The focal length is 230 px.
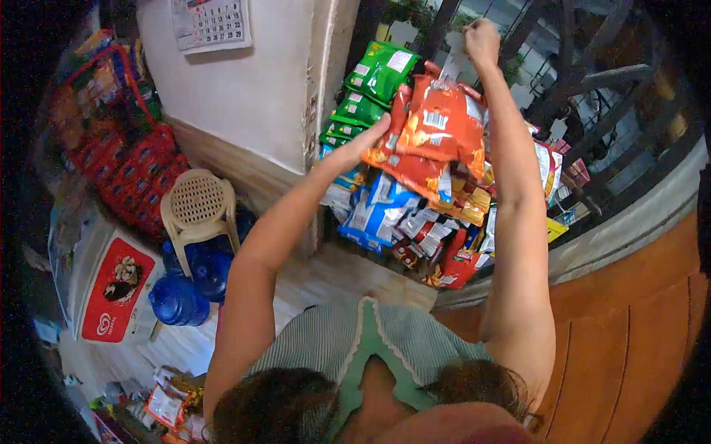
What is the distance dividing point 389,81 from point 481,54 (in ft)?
0.593

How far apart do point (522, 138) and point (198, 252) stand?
1.081 meters

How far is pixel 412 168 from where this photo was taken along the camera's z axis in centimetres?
33.8

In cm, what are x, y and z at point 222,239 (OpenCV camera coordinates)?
(-61.4, 8.0, 81.5)

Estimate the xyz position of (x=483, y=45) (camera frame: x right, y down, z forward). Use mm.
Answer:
(174, -264, 232)

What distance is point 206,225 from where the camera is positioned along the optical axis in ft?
2.309

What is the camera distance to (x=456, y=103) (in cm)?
29.6

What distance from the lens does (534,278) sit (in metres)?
0.194

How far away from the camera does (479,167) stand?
306 millimetres

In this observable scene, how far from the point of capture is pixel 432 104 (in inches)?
11.45

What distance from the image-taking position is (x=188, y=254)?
2.355 ft

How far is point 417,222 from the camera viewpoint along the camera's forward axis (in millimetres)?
636

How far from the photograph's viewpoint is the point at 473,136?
29.4 centimetres

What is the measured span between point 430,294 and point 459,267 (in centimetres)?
85.1

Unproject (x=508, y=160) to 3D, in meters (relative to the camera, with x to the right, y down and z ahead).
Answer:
(0.185, -0.079, 0.250)
